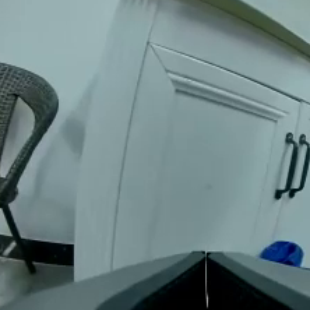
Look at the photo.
### which one closer to camera, the spot at (113, 298) or the spot at (249, 116)?
[a] the spot at (249, 116) [b] the spot at (113, 298)
b

### From the camera's point of view, which is nearer: the cabinet located at (224, 161) or the spot at (55, 4)?
[a] the spot at (55, 4) [b] the cabinet located at (224, 161)
b

### Tell me: the spot at (306, 10) or the spot at (215, 137), which is nearer the camera?
[a] the spot at (306, 10) [b] the spot at (215, 137)
b

### distance camera the spot at (296, 49)
[a] 62 cm [b] 15 cm [c] 125 cm [d] 31 cm
d

### Estimate depth: the spot at (84, 260).
[a] 28 cm [b] 53 cm
a

### how far is it the spot at (296, 49) to the cabinet located at (224, 161)
[a] 26 cm [b] 41 cm
a

